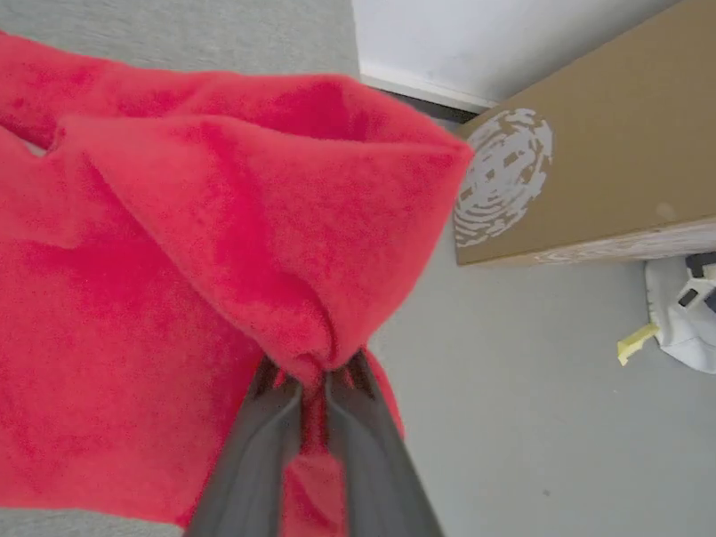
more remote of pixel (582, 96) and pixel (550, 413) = pixel (550, 413)
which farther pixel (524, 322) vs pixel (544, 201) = pixel (524, 322)
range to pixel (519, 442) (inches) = 26.3
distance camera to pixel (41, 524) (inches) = 6.6
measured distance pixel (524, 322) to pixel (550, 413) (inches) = 5.8
